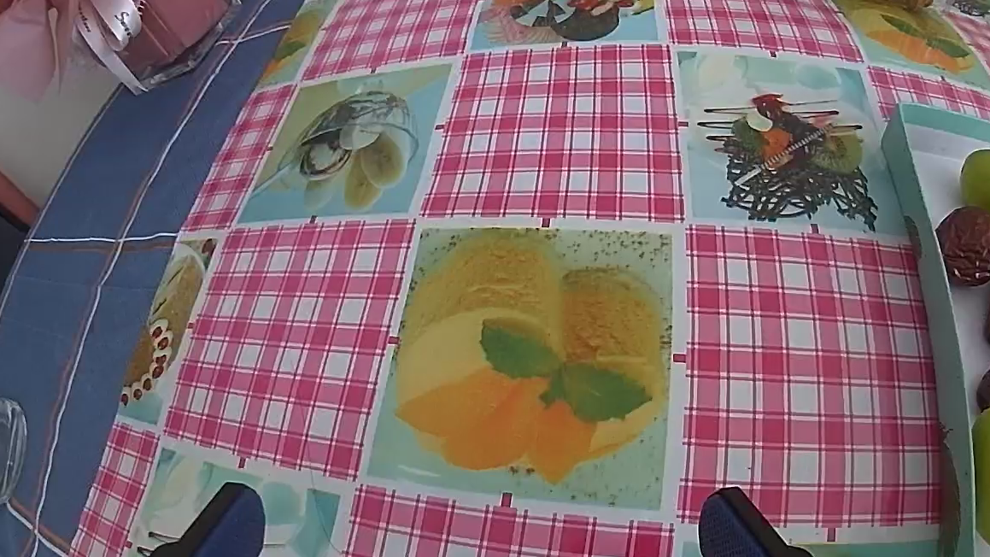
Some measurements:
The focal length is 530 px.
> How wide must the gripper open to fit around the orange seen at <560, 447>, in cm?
2.1 cm or so.
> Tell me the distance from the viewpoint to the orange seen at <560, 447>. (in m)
Close to 0.189 m.
